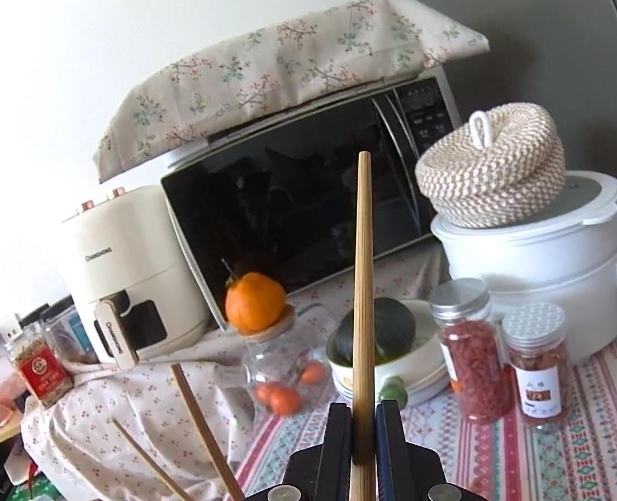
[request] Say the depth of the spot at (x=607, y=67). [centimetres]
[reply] The spot at (x=607, y=67) sits about 42.0 centimetres away.
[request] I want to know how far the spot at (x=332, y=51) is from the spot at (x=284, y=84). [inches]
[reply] Approximately 3.4 inches.
